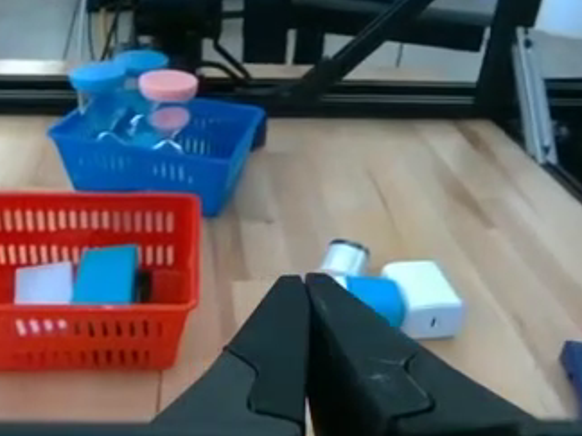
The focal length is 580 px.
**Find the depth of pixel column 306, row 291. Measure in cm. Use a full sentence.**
Along the camera's viewing axis, pixel column 306, row 291 is 9.6 centimeters out.

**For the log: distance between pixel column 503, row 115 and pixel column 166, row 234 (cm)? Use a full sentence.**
The distance separating pixel column 503, row 115 and pixel column 166, row 234 is roughly 44.0 centimeters.

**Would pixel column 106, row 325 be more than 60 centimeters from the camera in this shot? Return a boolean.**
false

